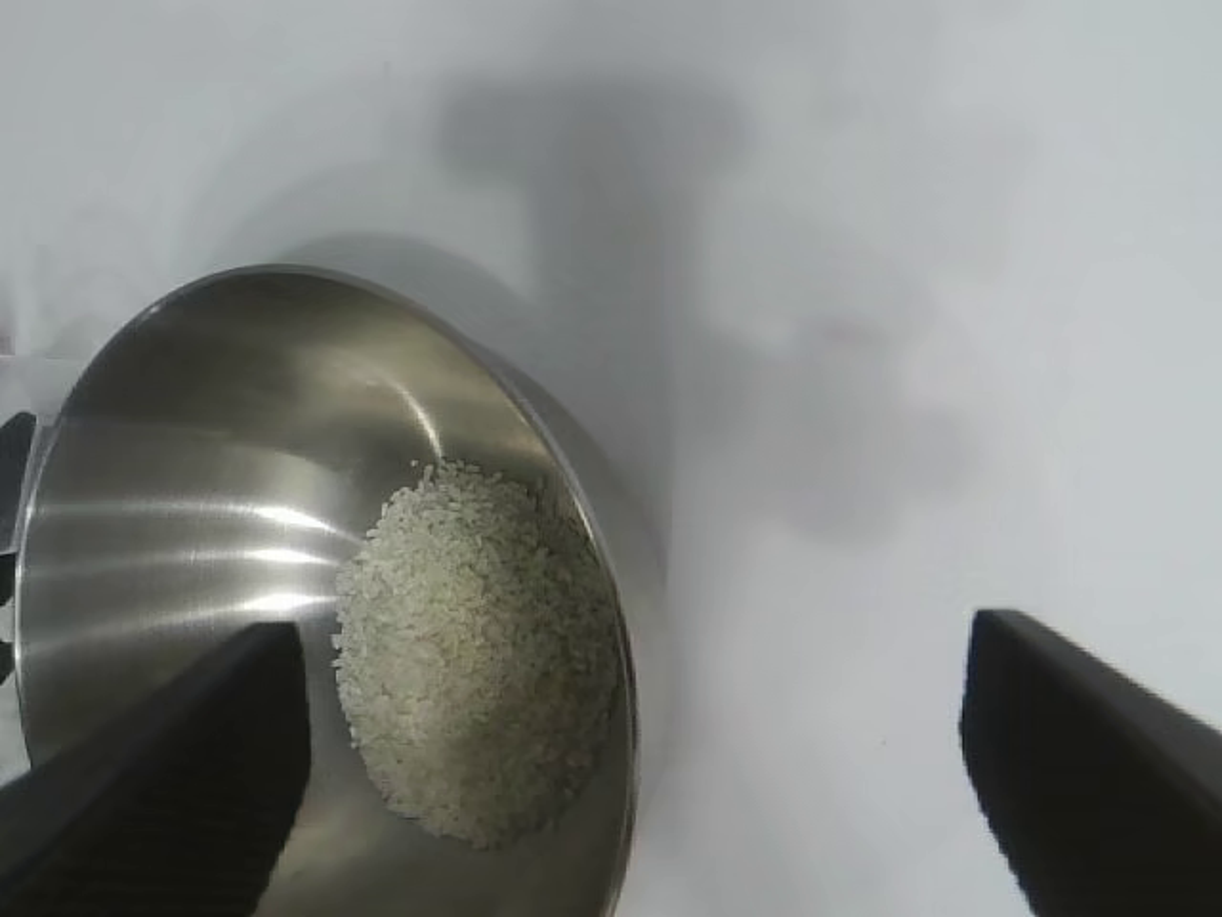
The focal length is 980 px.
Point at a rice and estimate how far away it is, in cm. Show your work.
Position in the image: (478, 667)
Endpoints: (476, 469), (476, 847)
Apparent size = 847 − 469 = 378 px
Actual size ≈ 11.4 cm
Distance = focal length × actual size / apparent size = 980 × 11.4 / 378 = 29.6 cm
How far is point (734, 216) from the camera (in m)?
0.28
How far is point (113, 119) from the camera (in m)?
0.38
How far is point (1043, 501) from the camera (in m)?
0.25
